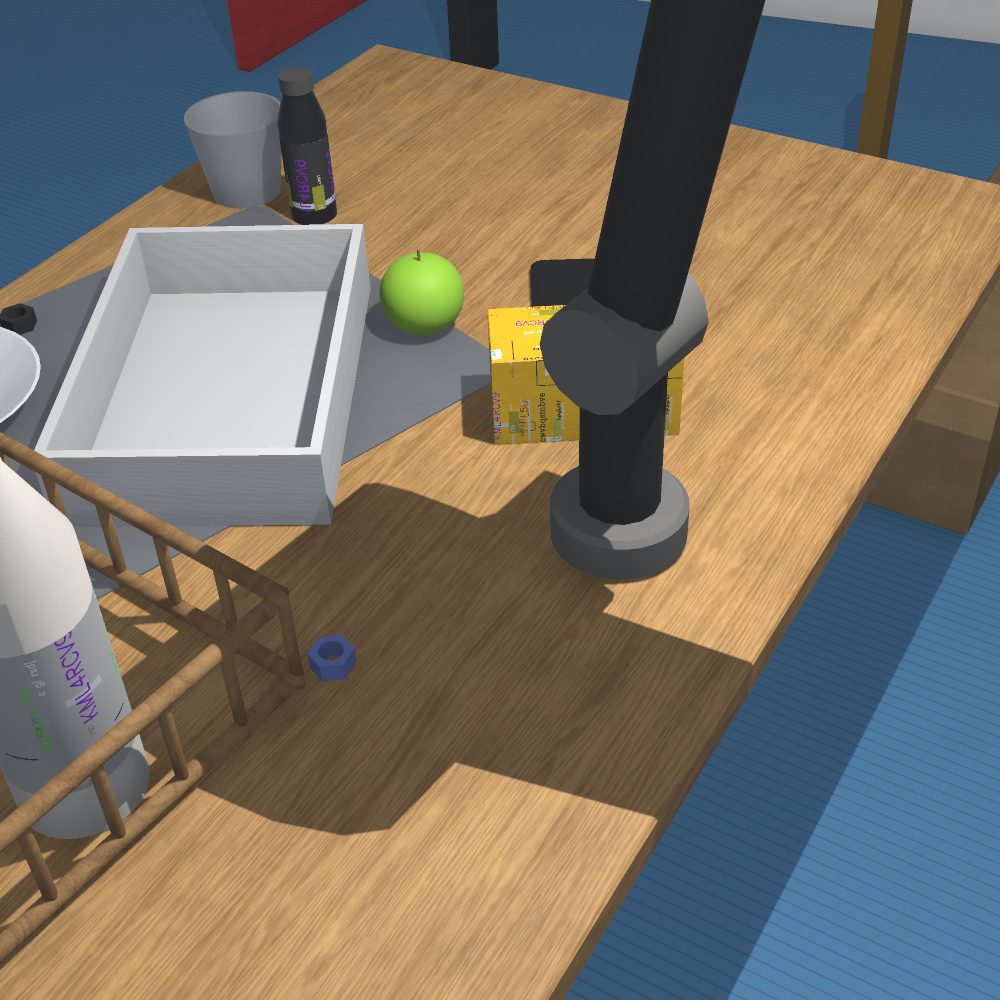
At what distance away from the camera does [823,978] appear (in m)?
1.465

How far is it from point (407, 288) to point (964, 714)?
990 mm

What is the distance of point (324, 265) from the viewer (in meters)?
1.185

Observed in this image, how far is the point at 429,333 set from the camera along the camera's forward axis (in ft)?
3.726

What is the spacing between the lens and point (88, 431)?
1041mm

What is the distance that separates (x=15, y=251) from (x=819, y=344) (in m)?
1.937

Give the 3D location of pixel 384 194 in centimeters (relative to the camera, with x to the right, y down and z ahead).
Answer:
(-11.0, -29.1, 133.5)

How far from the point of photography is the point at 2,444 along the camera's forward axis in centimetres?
92.8

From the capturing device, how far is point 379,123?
144.7 cm

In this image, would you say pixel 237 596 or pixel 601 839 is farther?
pixel 237 596

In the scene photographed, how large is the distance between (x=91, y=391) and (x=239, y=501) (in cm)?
17.0

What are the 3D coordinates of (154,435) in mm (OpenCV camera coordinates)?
(-261, -49, 1059)

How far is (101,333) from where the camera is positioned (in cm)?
107.3

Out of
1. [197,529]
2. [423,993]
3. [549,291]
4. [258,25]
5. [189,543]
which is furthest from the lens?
[258,25]

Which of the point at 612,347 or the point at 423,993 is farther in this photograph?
the point at 612,347

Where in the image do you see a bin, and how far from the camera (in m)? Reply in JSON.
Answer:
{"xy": [217, 376], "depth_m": 1.114}

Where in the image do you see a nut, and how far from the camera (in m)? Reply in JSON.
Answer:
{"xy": [18, 318], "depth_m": 1.167}

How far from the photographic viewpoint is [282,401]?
1.086 metres

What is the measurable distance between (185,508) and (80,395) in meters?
0.131
